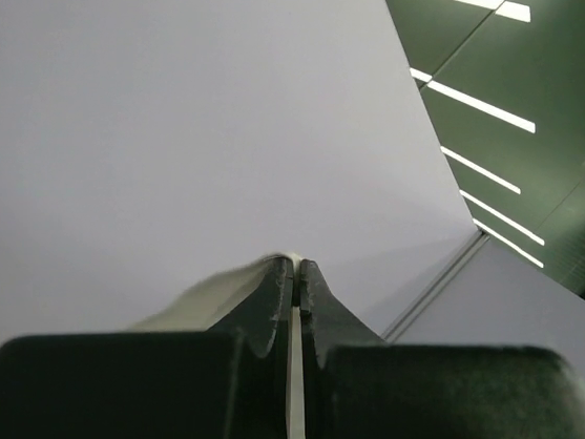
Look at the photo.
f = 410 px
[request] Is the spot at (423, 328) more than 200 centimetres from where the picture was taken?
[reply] no
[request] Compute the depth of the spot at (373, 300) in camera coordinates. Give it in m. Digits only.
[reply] 0.915
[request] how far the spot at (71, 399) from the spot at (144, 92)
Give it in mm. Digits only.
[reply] 419
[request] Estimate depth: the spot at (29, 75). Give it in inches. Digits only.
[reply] 13.4
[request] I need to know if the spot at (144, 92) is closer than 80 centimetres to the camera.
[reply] yes
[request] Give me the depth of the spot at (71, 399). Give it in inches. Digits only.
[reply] 1.3
